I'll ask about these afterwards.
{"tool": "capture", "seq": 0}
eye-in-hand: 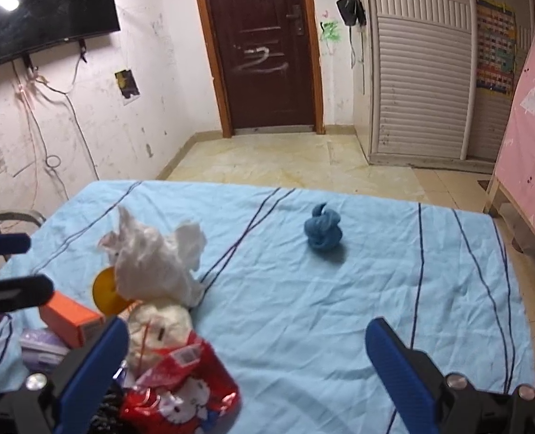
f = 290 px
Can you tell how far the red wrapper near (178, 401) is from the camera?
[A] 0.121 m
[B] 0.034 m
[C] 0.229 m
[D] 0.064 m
A

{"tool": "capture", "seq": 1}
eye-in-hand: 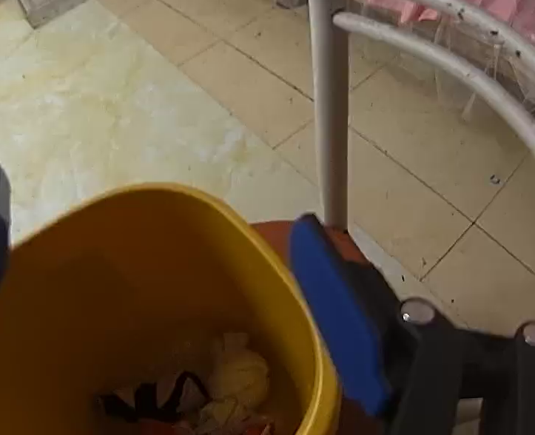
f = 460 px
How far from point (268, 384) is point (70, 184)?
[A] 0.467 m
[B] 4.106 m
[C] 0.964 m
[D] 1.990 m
C

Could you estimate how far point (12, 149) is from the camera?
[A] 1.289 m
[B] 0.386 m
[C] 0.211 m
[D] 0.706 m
A

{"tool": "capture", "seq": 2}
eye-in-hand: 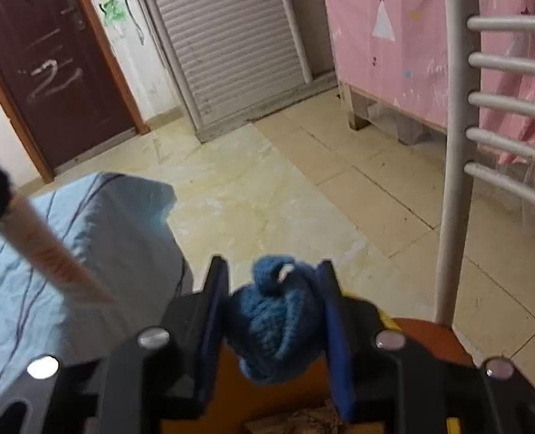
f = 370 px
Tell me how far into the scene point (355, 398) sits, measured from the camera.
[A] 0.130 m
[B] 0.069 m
B

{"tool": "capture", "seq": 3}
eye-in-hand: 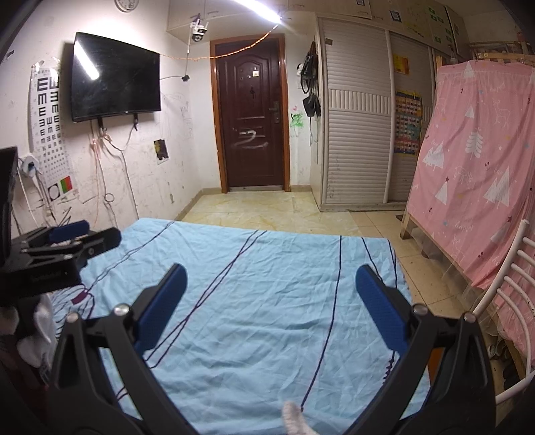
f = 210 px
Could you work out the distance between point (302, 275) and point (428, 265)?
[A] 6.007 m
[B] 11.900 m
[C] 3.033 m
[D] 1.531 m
D

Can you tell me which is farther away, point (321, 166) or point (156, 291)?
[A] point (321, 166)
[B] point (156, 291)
A

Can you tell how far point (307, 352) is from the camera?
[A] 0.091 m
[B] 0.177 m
B

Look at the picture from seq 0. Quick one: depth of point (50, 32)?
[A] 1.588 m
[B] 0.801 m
B

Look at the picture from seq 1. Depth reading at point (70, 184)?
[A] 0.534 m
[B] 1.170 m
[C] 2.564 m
B

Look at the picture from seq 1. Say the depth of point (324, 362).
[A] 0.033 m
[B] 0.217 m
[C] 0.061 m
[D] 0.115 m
B

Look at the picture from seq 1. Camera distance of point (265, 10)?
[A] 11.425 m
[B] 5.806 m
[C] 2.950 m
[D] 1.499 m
D

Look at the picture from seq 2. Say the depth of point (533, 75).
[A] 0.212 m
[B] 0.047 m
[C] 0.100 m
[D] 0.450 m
A

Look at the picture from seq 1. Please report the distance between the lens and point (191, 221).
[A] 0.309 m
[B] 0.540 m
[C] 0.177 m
A

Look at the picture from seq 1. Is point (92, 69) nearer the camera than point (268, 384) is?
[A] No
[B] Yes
A

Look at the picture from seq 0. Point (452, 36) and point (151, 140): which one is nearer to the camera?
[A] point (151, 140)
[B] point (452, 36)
B

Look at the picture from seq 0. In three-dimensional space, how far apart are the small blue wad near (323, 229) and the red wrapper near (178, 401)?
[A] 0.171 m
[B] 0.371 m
A

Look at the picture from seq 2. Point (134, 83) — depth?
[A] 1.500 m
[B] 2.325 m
B

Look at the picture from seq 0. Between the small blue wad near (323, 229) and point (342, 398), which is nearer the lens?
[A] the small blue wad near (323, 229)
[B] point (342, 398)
B

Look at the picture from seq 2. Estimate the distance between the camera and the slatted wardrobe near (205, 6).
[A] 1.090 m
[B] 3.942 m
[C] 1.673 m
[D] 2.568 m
C

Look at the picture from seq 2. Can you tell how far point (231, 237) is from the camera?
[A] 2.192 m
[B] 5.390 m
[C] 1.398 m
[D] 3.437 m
C

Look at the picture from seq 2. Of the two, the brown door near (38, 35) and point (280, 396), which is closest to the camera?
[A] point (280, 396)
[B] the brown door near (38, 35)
A

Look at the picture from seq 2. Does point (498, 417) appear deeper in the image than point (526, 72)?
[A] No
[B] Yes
A

